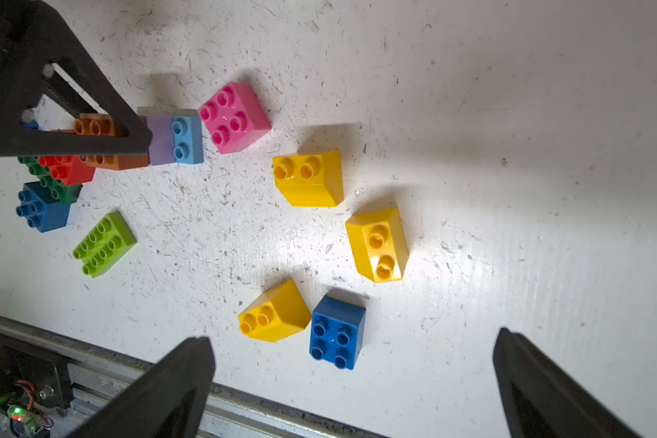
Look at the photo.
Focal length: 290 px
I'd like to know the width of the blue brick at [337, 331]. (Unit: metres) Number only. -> 0.034
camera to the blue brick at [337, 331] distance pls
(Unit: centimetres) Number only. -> 18.5
